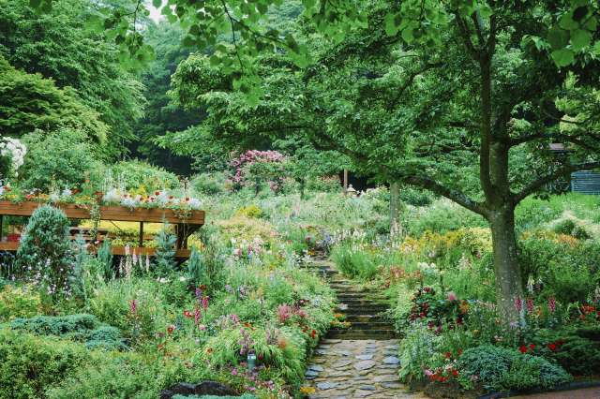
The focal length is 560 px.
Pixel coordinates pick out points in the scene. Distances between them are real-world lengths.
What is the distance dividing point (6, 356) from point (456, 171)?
9.16 meters

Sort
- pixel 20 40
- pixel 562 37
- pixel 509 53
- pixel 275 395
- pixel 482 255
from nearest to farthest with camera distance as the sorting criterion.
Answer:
pixel 562 37, pixel 275 395, pixel 509 53, pixel 482 255, pixel 20 40

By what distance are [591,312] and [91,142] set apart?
591 inches

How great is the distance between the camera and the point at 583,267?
9.15 metres

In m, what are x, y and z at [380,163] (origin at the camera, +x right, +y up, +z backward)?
(0.98, 0.44, -6.80)

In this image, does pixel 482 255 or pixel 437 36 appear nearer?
pixel 437 36

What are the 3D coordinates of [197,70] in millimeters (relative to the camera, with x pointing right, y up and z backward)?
(-1584, 1989, -8609)

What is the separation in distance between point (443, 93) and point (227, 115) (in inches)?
110

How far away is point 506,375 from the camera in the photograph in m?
5.52

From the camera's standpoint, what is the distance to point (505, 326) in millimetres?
6598

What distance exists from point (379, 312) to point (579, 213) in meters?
9.48

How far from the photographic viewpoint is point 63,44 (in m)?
19.5

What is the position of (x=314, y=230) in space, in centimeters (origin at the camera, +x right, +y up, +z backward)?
(39, -83, -1483)

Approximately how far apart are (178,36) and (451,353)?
29.6m

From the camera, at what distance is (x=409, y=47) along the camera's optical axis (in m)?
8.60

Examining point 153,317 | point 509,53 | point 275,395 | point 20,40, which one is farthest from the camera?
point 20,40

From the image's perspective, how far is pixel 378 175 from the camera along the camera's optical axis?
7.08 m

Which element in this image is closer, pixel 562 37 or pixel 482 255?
pixel 562 37

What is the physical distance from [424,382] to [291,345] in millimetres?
1567

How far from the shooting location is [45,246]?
741 cm

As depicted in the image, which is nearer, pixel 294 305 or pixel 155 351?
pixel 155 351

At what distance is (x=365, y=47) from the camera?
7.02 meters

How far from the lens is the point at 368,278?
10.9m
